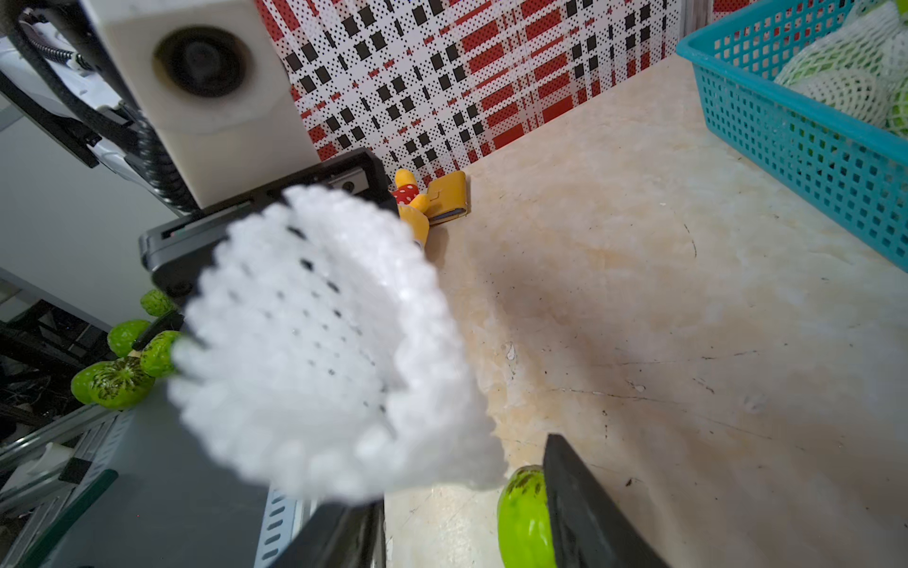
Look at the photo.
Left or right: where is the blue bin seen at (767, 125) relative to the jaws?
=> Right.
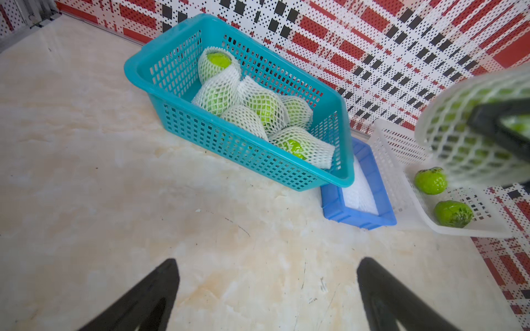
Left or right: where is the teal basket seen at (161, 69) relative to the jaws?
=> Left.
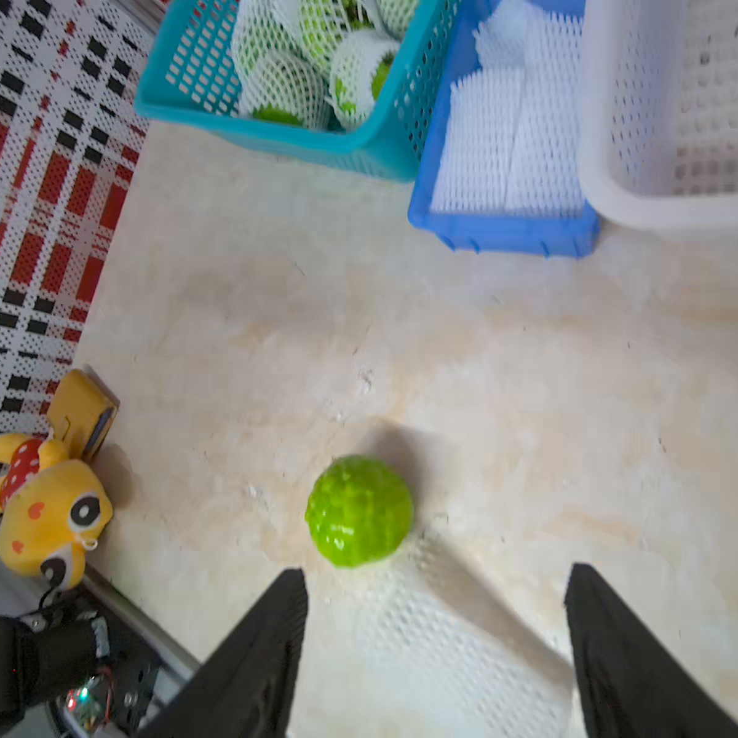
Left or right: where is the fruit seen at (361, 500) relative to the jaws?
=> Left.
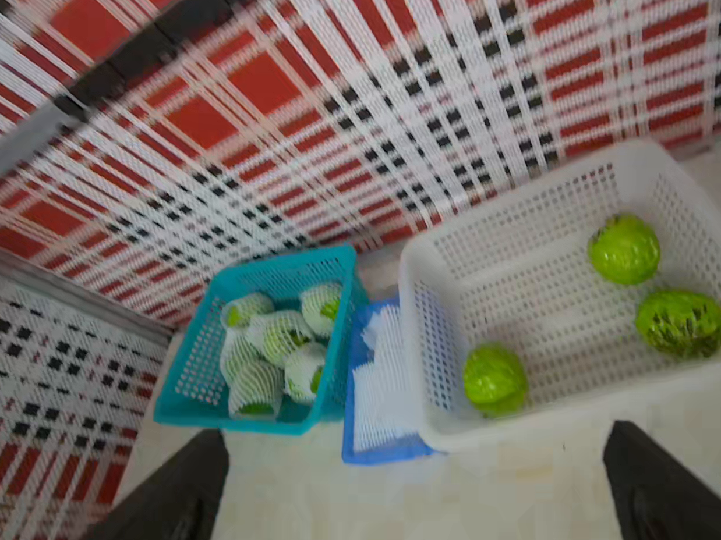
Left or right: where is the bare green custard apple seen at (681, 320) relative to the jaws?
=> Right.
